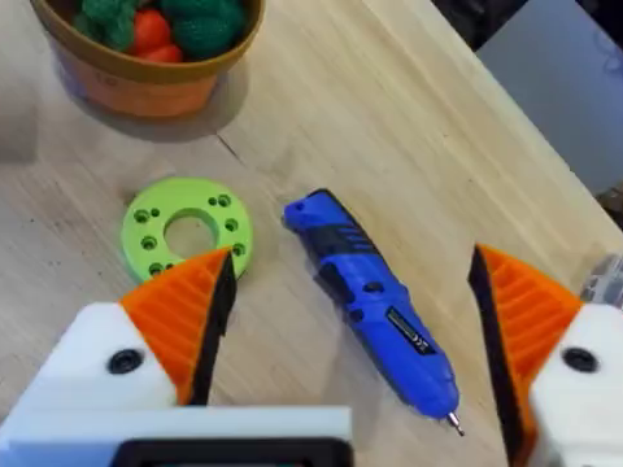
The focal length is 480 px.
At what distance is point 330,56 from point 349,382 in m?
0.300

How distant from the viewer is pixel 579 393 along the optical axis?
0.339 feet

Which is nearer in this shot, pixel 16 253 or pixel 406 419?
pixel 16 253

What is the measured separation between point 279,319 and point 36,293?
0.161m

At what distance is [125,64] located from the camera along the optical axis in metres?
0.277

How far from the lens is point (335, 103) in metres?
0.444

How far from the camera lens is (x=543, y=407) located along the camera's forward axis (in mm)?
101

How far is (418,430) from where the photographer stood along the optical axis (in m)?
0.386

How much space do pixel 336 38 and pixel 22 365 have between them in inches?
14.79

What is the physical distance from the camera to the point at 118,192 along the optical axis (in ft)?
1.148

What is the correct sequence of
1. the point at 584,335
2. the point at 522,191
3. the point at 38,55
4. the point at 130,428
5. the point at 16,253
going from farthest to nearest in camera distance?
the point at 522,191, the point at 38,55, the point at 16,253, the point at 584,335, the point at 130,428

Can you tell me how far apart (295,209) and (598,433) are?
29.1cm

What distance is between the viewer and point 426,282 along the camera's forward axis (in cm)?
42.7

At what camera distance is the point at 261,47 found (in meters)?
0.430

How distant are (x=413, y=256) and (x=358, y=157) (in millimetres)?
104

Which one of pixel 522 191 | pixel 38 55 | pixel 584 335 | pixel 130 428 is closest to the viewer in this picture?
pixel 130 428

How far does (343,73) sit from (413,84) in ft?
0.267

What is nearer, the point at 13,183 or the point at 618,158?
the point at 13,183

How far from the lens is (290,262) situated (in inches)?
15.11

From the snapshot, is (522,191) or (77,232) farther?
(522,191)

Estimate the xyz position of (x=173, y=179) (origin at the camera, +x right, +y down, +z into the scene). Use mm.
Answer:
(-98, -39, 347)

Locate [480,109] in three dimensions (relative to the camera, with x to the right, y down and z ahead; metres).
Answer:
(0.189, -0.139, 0.516)

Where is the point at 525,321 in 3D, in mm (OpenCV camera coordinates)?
(62, 25, 133)
